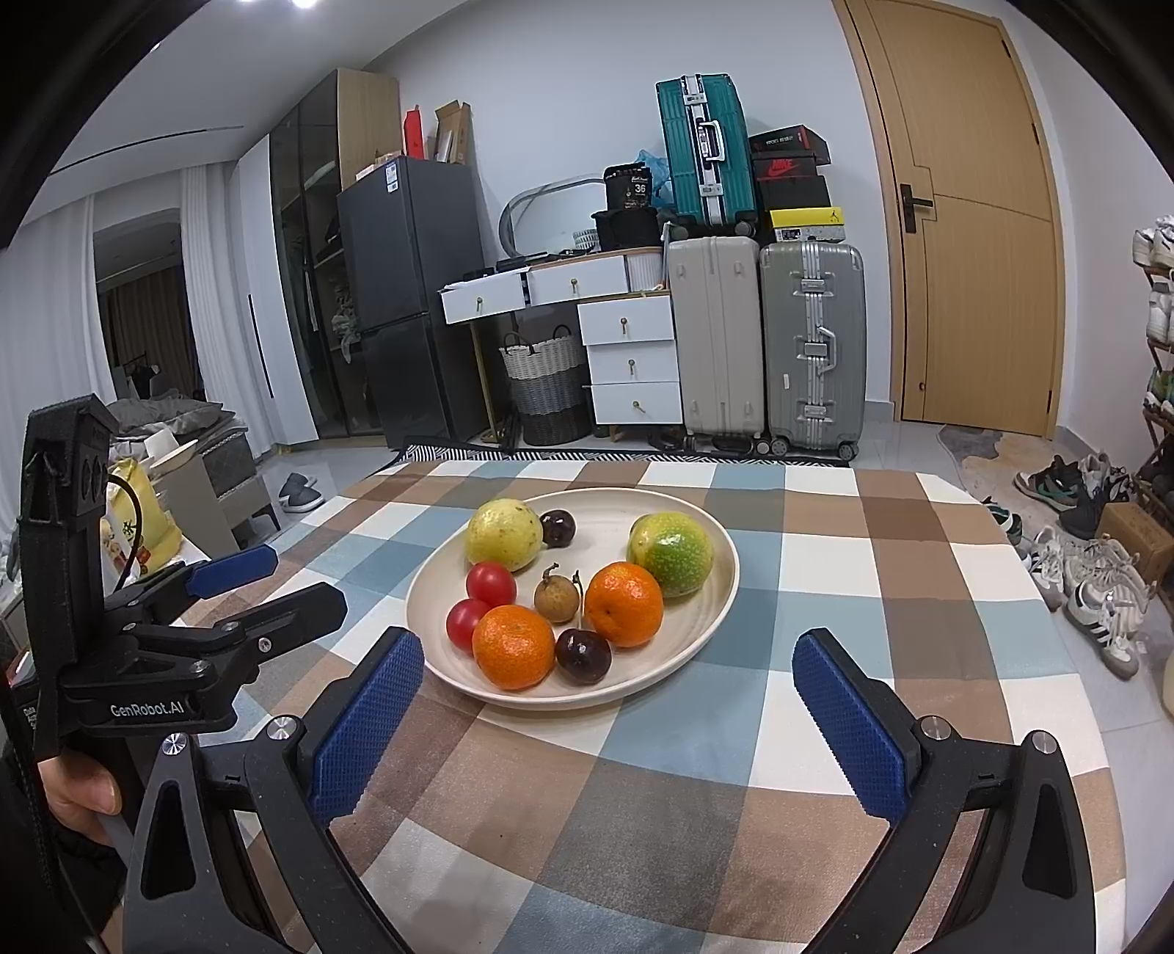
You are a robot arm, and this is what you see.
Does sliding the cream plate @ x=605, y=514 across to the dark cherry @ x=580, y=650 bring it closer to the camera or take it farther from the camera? Closer.
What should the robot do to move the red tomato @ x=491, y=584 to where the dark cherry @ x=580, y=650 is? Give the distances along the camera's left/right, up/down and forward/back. 5.4 cm to the right / 2.2 cm down / 4.9 cm back.
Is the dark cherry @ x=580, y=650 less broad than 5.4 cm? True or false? True.
